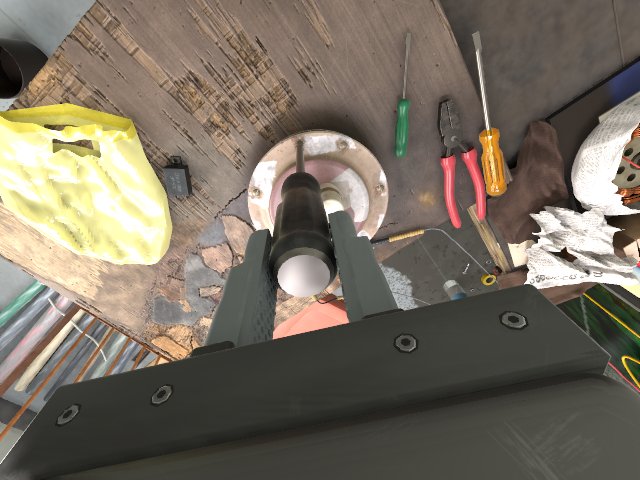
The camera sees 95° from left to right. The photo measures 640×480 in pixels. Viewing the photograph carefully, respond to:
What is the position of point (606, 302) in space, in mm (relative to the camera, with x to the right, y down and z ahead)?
(833, 182, 861)

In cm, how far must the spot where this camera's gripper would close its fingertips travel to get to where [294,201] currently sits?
2.1

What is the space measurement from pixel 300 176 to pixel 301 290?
0.307 feet

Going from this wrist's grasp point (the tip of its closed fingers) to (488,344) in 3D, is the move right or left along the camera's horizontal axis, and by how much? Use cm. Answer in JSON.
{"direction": "right", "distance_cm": 3.9}

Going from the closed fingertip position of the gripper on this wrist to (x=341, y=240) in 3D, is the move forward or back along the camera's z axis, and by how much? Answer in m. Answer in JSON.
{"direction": "back", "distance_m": 0.031}

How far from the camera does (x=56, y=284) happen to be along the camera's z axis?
0.464 meters

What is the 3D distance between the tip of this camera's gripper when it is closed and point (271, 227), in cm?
24.0

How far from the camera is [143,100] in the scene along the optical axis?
346 millimetres

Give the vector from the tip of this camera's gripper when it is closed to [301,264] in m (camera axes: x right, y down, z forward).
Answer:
(0.001, 0.011, -0.034)

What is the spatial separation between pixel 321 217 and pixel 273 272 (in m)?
0.040

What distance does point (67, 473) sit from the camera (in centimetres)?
5.3

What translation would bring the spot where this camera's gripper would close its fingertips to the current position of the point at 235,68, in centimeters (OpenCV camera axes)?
(-8.7, -19.3, 18.3)

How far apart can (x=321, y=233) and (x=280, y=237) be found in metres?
0.018

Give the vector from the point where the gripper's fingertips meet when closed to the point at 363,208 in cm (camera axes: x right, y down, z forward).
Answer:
(6.3, -3.8, 21.7)

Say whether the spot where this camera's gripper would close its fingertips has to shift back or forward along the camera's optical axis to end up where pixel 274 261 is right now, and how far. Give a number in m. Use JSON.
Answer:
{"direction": "back", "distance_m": 0.031}

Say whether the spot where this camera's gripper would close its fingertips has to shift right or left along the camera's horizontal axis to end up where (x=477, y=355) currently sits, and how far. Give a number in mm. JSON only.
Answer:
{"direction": "right", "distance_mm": 36}

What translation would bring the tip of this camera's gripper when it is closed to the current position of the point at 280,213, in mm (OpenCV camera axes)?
(-13, -13, 8)

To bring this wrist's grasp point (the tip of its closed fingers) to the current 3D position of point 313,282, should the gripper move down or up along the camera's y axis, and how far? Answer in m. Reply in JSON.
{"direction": "down", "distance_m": 0.019}

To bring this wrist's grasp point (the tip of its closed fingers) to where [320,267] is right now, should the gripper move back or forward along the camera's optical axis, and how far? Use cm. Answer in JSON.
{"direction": "back", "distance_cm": 3.3}

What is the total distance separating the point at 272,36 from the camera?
0.323 m
